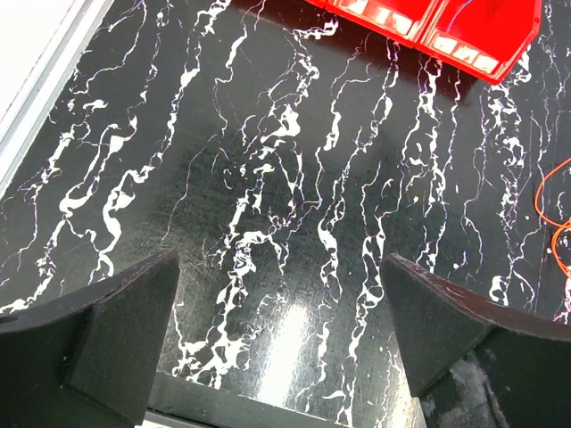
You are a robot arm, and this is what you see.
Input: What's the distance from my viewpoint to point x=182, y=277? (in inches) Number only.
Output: 13.6
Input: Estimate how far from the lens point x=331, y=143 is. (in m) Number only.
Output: 0.407
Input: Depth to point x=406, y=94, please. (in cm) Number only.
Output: 44.2
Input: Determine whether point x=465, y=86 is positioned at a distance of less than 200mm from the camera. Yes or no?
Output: no
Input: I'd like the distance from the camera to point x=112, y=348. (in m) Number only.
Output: 0.093
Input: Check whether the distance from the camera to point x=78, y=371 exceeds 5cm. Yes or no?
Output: yes
